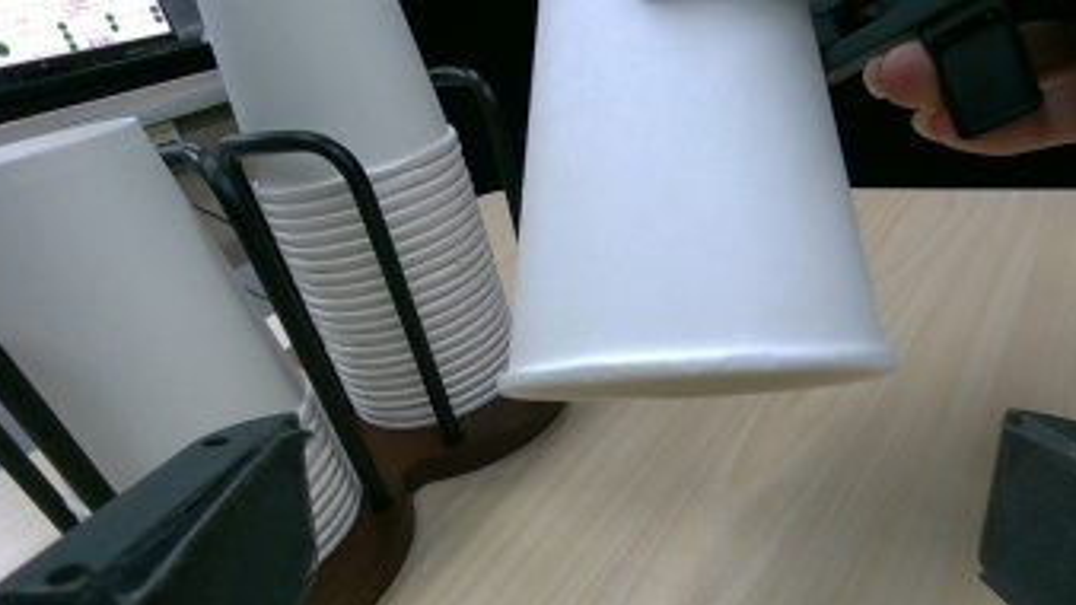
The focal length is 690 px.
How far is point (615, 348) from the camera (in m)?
0.111
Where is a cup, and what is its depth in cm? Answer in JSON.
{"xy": [689, 192], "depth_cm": 11.2}
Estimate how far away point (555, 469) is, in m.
0.254
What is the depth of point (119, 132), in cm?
16.7
